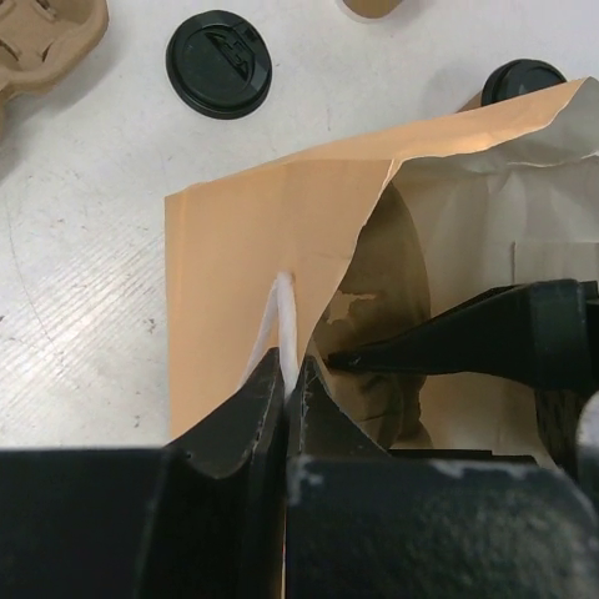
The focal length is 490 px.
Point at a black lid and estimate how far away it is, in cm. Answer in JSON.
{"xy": [219, 59], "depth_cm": 40.8}
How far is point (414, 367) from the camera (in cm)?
16.2
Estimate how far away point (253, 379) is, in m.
0.115
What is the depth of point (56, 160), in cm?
38.2
